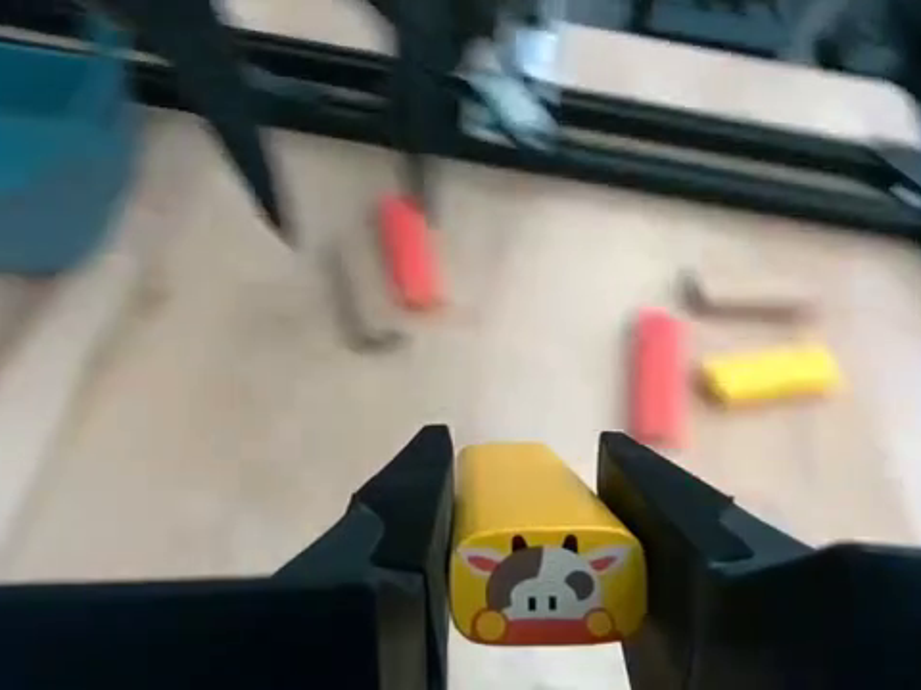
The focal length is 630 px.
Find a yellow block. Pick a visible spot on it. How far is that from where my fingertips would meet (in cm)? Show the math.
Where the fingertips would meet: pixel (518, 455), depth ≈ 10.9 cm
Yellow block: pixel (532, 485), depth ≈ 8.8 cm
Forward = object depth - fingertip depth = 8.8 - 10.9 = -2.1 cm
Right of the fingertips ≈ 0.0 cm
Down from the fingertips ≈ 0.1 cm
Total distance = √(forward² + right² + down²) = √((-2.1)² + 0.0² + 0.1²) = 2.1 cm
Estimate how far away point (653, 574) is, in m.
0.074
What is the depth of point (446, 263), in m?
0.378
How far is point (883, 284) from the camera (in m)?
0.407
